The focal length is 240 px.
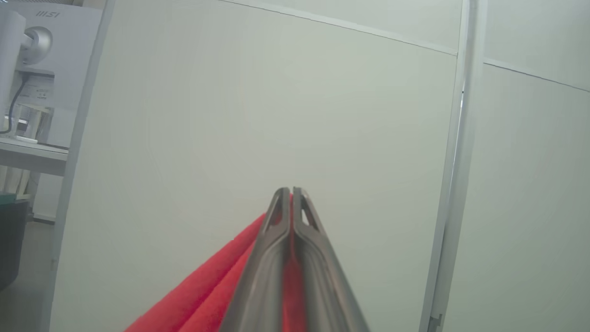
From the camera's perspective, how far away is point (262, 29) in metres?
0.631

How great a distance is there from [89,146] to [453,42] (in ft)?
3.287

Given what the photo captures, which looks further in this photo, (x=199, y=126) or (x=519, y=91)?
(x=519, y=91)

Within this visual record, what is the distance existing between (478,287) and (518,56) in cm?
68.5

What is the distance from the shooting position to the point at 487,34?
2.195 ft

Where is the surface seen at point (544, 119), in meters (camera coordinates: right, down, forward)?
(0.742, -0.141, 0.667)

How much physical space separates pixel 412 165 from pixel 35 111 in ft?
3.513

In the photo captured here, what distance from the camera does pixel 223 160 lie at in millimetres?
588

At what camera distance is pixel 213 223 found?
1.870 feet

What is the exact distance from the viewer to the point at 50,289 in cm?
50.1

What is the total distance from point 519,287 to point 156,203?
102.7 centimetres

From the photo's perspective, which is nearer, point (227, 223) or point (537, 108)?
point (227, 223)

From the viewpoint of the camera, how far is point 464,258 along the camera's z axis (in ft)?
2.103

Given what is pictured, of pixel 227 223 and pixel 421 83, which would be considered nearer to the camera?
pixel 227 223

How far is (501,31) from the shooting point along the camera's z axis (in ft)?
2.204

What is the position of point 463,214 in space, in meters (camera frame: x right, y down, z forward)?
(0.478, 0.137, 0.648)

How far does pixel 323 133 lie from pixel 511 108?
0.561 metres

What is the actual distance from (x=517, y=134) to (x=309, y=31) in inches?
26.23

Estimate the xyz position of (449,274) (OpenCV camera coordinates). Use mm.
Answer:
(439, 305, 636)

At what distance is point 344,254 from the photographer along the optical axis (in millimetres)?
608

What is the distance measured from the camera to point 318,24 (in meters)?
0.647
